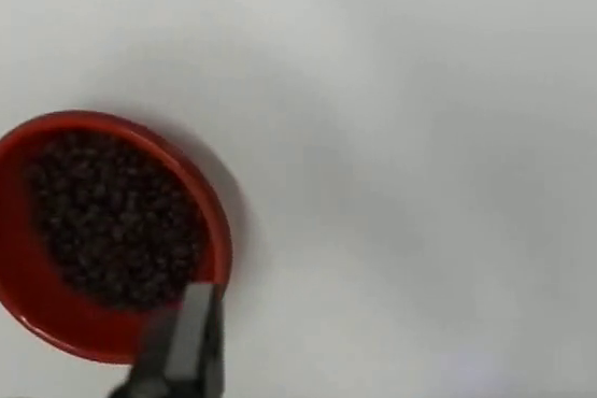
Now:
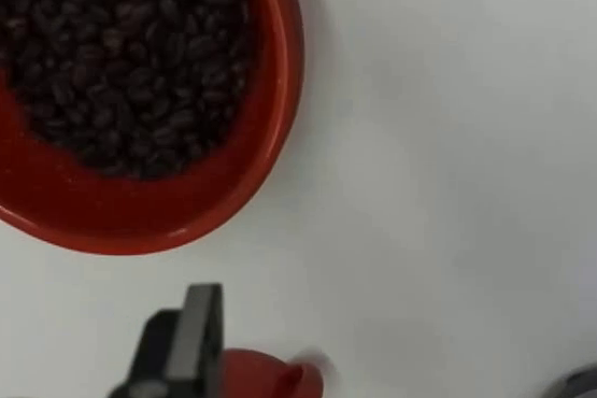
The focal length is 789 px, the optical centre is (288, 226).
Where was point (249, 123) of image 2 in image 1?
[203, 279]
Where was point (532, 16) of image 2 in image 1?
[369, 212]
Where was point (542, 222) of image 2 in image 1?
[394, 329]
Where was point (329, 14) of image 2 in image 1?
[250, 210]
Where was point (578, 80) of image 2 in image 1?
[401, 247]
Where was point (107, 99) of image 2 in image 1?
[114, 266]
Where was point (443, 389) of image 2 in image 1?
out of view
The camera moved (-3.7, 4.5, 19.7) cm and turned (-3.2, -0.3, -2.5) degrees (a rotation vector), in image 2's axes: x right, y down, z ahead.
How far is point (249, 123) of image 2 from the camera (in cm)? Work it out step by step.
In image 1: (203, 279)
Lens distortion: small
With the camera's turn undone = (203, 279) rotated by (3.2, 0.3, 2.5) degrees = (206, 231)
Parallax in y = 231 − 123 = 108 px
Pixels from centre = 231 − 226 = 5 px
Depth = (focal length × move down − pixels from centre × move ahead) / parallax = (789 × 4.5 − 5 × 19.7) / 108 = (3550.5 − 98.5) / 108 = 3452 / 108 = 32.0 cm
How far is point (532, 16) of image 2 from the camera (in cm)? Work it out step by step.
In image 1: (369, 212)
Lens distortion: small
With the camera's turn undone = (369, 212) rotated by (3.2, 0.3, 2.5) degrees = (375, 171)
Parallax in x = 375 − 532 = -157 px
Pixels from centre = 375 − 288 = 87 px
Depth = (focal length × move right − pixels from centre × move ahead) / parallax = (789 × (-3.7) − 87 × 19.7) / (-157) = (-2919.3 − 1713.9) / (-157) = -4633.2 / (-157) = 29.5 cm
